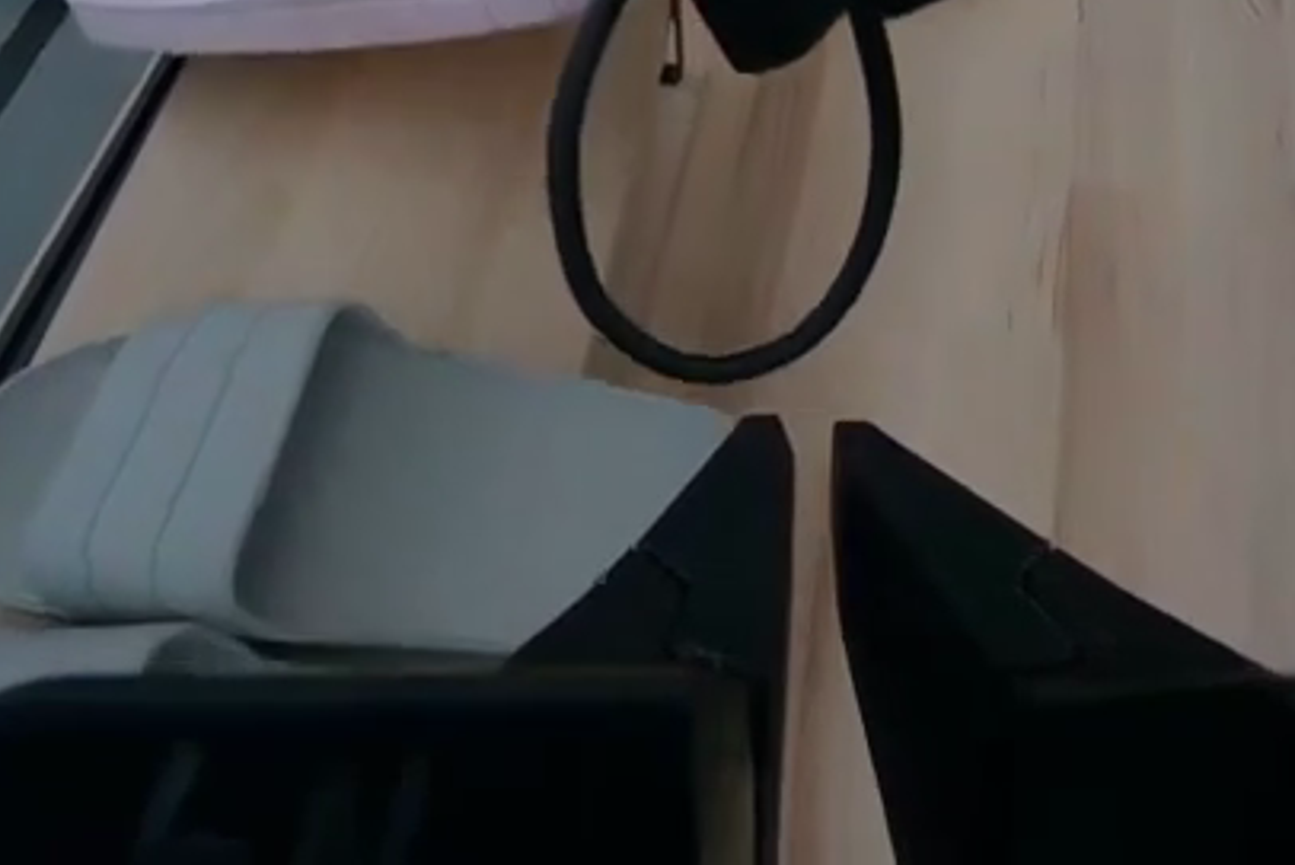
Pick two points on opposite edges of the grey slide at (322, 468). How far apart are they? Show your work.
Physical span ≈ 9.8 cm
Opposite edges: (306, 640), (339, 307)
Span in the image = √((339 − 306)² + (640 − 307)²) = 335 px
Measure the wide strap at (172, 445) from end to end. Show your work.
Physical span ≈ 8.8 cm
Opposite edges: (116, 618), (216, 312)
Span in the image = √((216 − 116)² + (618 − 312)²) = 322 px
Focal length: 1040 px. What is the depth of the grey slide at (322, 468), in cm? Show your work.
Depth = focal length × physical span / span in the image = 1040 × 9.8 / 335 = 30.4 cm
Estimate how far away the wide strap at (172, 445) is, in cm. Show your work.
Depth = focal length × physical span / span in the image = 1040 × 8.8 / 322 = 28.4 cm
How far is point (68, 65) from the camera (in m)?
1.635
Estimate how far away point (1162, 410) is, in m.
0.388
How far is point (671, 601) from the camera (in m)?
0.067
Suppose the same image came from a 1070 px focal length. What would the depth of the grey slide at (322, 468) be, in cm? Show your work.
Depth = focal length × physical span / span in the image = 1070 × 9.8 / 335 = 31.3 cm
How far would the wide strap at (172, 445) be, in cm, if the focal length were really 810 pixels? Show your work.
Depth = focal length × physical span / span in the image = 810 × 8.8 / 322 = 22.1 cm
